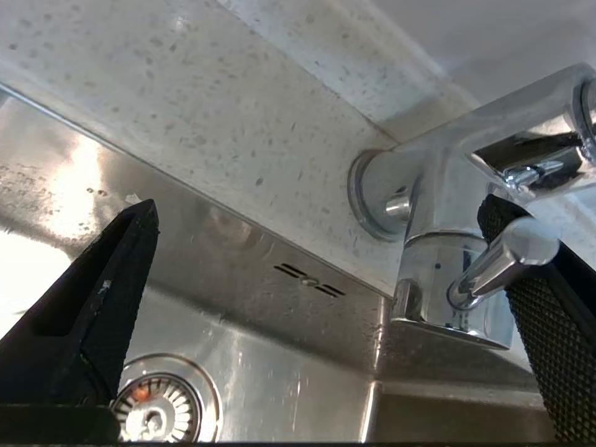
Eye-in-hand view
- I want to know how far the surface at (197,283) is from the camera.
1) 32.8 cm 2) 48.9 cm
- 1)
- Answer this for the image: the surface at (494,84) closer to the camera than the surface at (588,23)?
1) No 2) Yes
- 1)
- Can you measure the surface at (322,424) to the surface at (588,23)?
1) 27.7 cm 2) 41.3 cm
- 2)
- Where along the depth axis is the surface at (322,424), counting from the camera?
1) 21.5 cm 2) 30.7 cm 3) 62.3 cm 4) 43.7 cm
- 4)
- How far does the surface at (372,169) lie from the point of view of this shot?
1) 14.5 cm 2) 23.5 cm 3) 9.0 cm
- 2)
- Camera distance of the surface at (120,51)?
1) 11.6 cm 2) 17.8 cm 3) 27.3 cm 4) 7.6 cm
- 2)
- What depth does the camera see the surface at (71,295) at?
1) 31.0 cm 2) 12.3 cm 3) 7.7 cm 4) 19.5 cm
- 3)
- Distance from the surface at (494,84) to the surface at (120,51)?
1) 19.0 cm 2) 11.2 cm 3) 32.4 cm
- 1)
